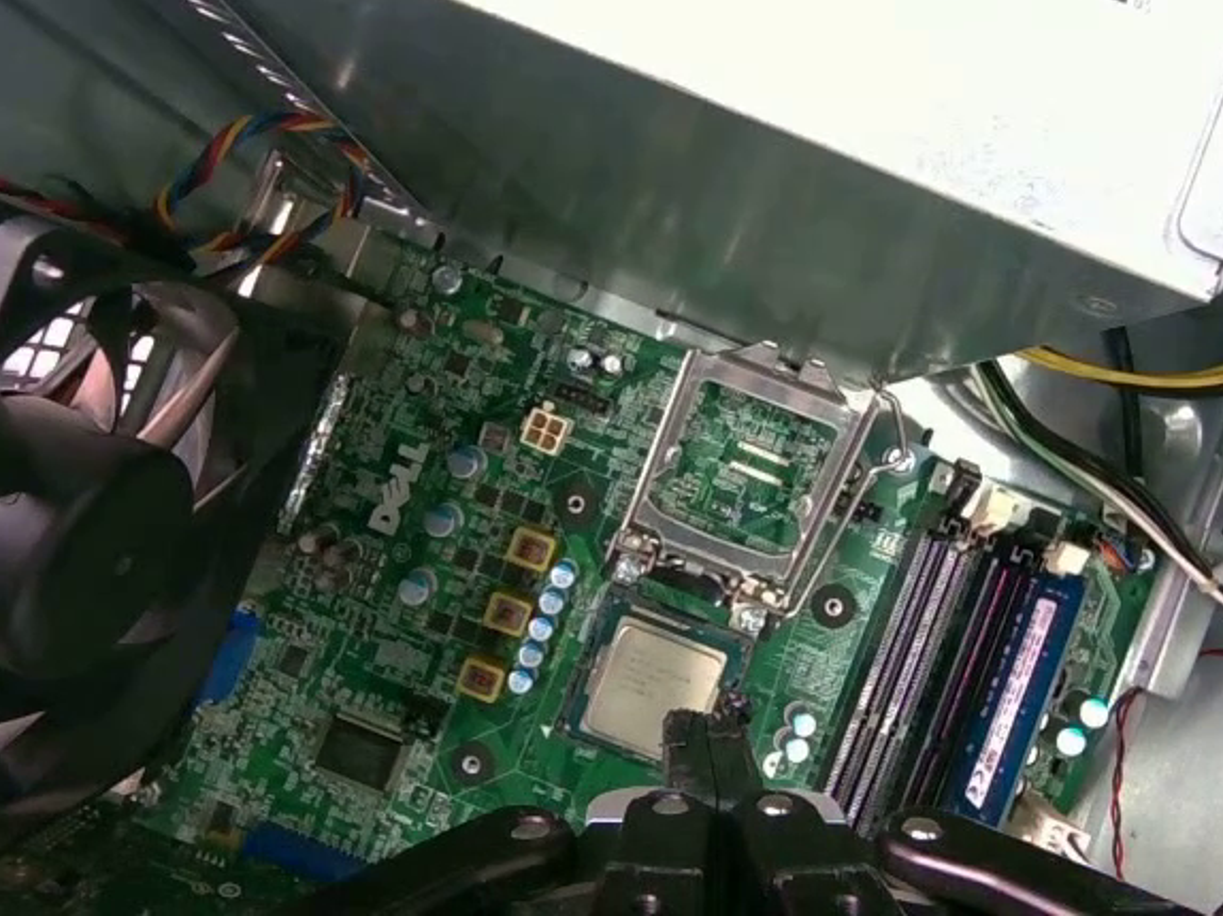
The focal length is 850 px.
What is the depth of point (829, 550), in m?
0.23
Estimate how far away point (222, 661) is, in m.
0.22
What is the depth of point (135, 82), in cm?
13.6
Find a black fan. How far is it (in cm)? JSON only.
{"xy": [124, 520], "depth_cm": 12.7}
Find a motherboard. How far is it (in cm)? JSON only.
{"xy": [567, 527], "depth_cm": 22.9}
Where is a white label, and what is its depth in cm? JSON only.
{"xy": [1047, 608], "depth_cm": 20.7}
